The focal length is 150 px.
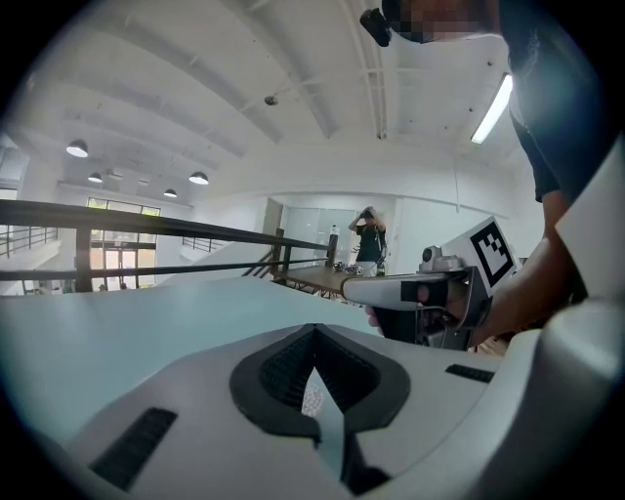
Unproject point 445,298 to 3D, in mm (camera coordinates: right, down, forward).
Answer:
(127, 46, 110)

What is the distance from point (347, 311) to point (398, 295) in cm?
50.5

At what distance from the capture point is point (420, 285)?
4.62 inches

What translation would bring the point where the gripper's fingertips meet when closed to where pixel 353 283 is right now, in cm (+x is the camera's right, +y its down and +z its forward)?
(3.4, -1.9, 4.0)

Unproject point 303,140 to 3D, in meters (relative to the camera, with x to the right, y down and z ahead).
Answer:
(-0.235, -2.671, 3.055)

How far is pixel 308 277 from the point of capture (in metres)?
1.190

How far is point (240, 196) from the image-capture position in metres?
4.000

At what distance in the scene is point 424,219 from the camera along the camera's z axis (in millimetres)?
2218

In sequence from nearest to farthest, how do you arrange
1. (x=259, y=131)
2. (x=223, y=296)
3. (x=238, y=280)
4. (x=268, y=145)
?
(x=223, y=296) → (x=238, y=280) → (x=259, y=131) → (x=268, y=145)

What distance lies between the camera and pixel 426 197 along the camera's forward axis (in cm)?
212.5

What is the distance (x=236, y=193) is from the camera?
392.9cm

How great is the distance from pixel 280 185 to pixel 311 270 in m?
2.592

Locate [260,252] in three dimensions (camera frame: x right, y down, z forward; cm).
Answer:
(-111.3, 3.1, 301.0)

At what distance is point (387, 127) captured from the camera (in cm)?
202.9

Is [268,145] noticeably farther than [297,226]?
No

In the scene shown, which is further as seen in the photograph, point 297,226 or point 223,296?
point 297,226

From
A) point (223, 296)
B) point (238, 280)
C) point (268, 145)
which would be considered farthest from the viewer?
point (268, 145)

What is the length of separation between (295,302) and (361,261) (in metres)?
1.688

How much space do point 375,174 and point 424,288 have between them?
2.969 meters

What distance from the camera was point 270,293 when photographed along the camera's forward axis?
65.7cm

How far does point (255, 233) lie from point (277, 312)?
2.190 ft

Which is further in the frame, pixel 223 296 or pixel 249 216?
pixel 249 216

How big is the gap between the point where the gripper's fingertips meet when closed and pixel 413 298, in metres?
0.085

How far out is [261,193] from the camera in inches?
141.00

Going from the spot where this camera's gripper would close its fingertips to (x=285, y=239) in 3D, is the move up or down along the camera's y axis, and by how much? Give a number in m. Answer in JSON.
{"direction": "up", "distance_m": 0.155}

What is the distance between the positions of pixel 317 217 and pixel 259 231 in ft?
6.266

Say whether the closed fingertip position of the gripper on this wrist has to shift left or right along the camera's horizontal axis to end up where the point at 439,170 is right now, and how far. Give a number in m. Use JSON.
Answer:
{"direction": "right", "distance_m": 2.311}
